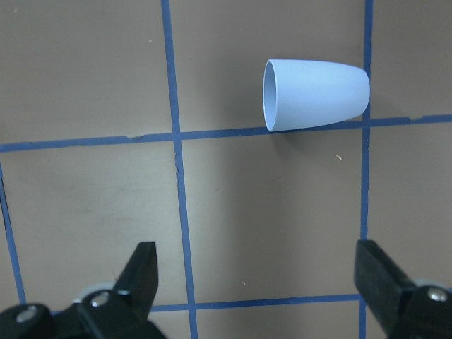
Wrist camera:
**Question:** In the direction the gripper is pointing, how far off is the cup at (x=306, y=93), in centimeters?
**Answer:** 19.9cm ahead.

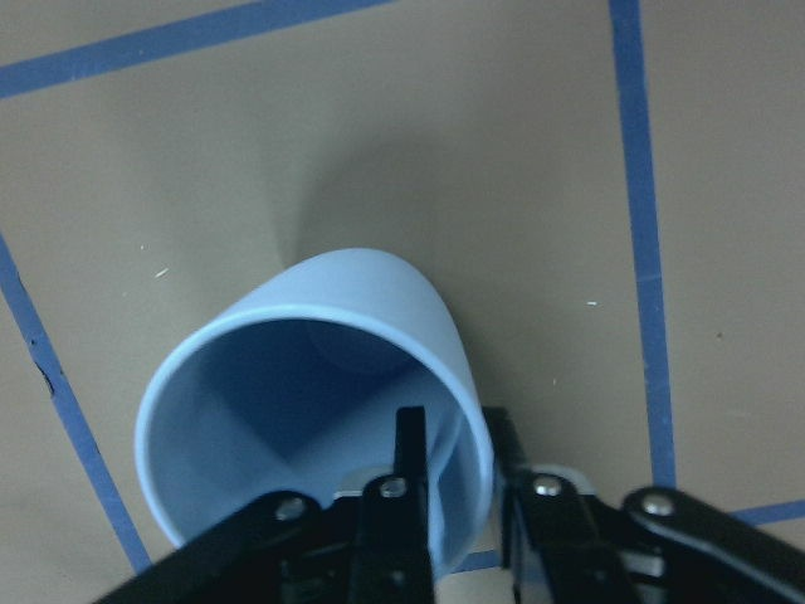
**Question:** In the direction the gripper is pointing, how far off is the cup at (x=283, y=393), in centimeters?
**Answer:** 3.7cm ahead.

